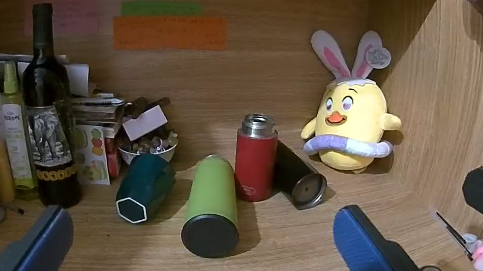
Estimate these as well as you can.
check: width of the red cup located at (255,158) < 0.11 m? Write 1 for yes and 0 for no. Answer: 1
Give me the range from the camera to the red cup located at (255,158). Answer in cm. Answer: 44.7 cm.
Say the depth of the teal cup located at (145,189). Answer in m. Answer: 0.400 m.
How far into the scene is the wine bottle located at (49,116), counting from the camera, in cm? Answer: 37.8 cm.
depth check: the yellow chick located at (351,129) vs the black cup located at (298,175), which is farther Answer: The yellow chick.
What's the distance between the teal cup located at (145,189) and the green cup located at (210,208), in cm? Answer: 10.1 cm.
